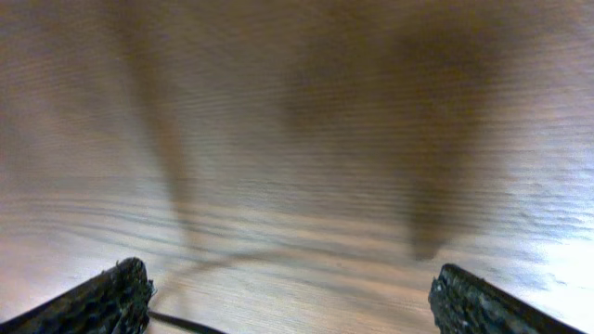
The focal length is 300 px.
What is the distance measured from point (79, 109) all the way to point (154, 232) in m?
0.076

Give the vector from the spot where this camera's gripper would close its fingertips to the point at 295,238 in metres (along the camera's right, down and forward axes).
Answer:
(0.001, -0.004, 0.033)

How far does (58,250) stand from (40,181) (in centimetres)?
6.4

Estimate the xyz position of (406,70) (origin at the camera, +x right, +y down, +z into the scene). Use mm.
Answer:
(32, -28, 86)

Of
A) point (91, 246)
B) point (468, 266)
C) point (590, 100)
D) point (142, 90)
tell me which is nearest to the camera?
point (590, 100)

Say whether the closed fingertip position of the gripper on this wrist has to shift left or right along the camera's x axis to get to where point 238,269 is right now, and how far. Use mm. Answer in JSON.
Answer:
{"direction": "left", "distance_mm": 28}

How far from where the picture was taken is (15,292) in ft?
1.032

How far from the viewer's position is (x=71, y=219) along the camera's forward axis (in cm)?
20.3

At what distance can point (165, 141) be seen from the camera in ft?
0.450

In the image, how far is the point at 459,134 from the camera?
0.087 metres

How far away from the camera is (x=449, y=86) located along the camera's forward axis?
0.084m

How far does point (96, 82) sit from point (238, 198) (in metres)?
0.087

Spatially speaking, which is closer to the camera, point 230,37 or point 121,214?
point 230,37

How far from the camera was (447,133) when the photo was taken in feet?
0.289

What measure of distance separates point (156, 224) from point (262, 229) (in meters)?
0.069

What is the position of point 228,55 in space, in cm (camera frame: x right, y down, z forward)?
(-2.3, -4.0, 10.7)

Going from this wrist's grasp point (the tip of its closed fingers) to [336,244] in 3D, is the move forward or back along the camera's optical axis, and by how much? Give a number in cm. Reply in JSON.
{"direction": "forward", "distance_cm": 2.5}

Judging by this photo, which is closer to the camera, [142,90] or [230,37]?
[230,37]

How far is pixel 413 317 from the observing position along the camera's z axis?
0.119 meters

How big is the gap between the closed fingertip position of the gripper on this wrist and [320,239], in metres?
0.030

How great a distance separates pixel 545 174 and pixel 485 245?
28 millimetres

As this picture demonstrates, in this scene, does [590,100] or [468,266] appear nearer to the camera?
[590,100]

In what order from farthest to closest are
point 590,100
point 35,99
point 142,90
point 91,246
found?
point 91,246 > point 35,99 > point 142,90 > point 590,100

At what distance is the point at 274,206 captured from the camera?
12.6cm

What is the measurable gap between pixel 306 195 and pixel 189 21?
0.077 meters

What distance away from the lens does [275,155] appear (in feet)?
0.380

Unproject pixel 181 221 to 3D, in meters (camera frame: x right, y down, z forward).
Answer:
(-0.058, 0.028, 0.155)
